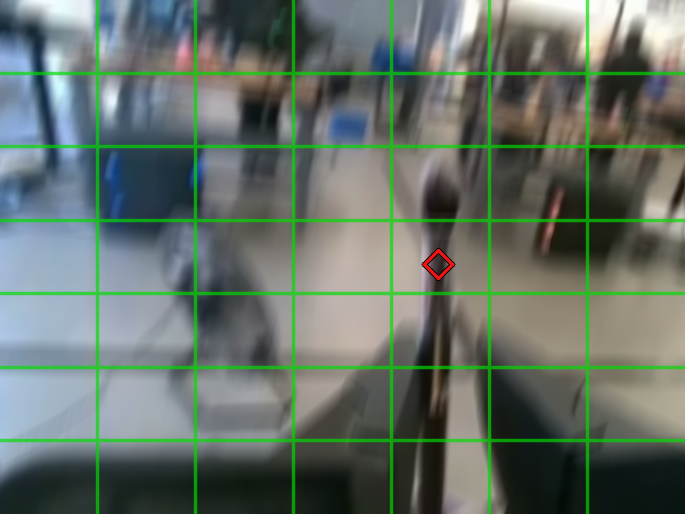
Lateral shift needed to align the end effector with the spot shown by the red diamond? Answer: 0.5 cm to the left.
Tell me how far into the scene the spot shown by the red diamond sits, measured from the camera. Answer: 9.0 cm.
